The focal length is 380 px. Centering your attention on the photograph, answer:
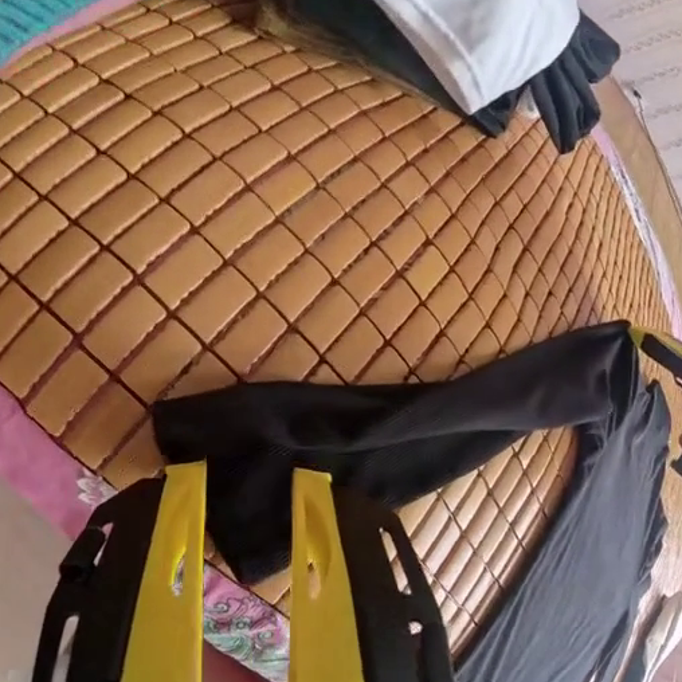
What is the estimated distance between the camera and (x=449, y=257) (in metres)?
0.281

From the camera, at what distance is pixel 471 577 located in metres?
0.259

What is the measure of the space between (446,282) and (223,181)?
0.160 m

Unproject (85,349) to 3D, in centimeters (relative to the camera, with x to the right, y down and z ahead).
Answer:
(-11.9, -0.3, 15.5)

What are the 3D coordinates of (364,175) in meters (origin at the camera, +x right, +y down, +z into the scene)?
(0.019, -0.114, 0.258)

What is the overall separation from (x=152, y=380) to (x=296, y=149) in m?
0.170

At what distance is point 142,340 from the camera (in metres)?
0.168

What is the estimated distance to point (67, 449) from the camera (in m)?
0.142

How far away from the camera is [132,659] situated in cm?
4.3

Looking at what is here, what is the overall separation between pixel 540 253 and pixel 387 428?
0.271 m

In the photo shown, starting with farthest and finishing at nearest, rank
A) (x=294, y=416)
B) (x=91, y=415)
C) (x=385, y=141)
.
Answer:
(x=385, y=141)
(x=294, y=416)
(x=91, y=415)

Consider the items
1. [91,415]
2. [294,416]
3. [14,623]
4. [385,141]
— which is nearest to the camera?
[91,415]

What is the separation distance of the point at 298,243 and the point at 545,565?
1.206ft

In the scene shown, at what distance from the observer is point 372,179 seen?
26.0cm

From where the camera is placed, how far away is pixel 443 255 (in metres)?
0.279

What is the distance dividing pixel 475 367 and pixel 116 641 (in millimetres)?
271

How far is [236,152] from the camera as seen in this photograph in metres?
0.215

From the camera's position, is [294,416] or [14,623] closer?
[294,416]

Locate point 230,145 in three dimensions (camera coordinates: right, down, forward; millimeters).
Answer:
(-58, -121, 214)

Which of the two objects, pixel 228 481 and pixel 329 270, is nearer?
pixel 228 481

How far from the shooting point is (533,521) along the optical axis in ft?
1.011

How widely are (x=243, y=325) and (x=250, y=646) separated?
19.7cm

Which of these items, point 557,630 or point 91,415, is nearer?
point 91,415
